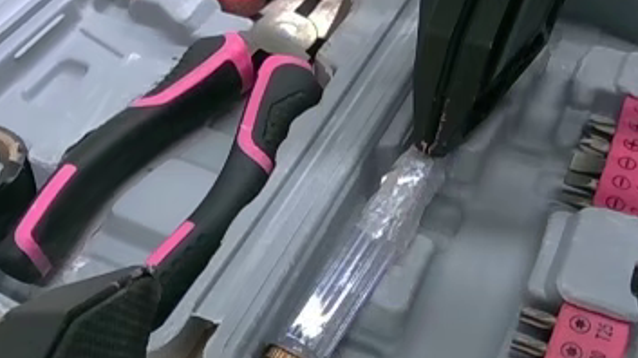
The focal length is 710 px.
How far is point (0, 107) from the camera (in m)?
0.233
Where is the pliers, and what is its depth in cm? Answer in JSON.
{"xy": [266, 62], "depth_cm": 22.4}
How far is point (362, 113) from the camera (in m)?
0.205
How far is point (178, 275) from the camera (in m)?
0.177
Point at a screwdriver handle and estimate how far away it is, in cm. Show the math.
Pixel: (210, 76)
Opposite edges: (0, 268), (242, 40)
Span in pixels = sqrt((242 - 0)^2 + (268 - 40)^2) = 332 px
Physical span: about 10.0 cm
Depth = focal length * physical span / span in pixels = 710 * 10.0 / 332 = 21.4 cm
